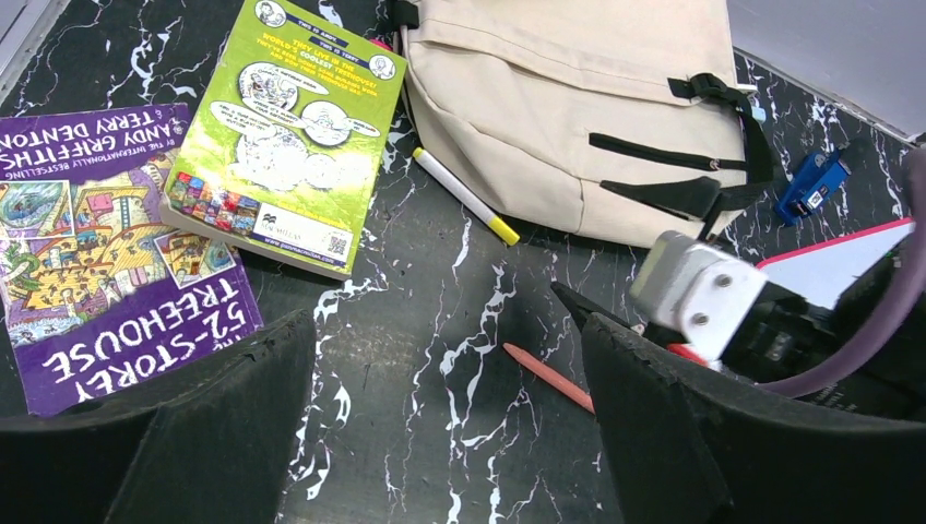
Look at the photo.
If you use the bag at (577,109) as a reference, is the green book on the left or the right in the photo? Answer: left
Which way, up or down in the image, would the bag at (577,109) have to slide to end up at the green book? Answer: down
